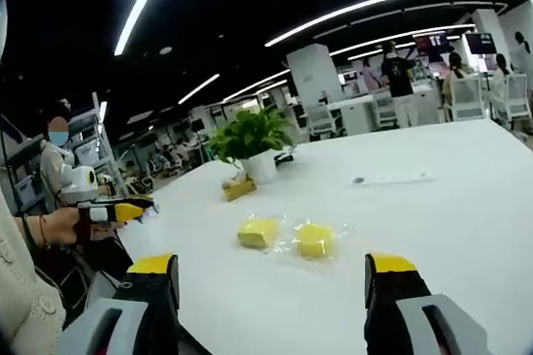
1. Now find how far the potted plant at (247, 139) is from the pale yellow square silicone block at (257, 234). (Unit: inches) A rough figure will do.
Estimated: 17 in.
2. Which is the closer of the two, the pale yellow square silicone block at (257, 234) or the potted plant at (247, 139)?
The nearer one is the pale yellow square silicone block.
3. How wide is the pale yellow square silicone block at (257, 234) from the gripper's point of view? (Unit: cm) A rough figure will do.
10 cm, roughly.
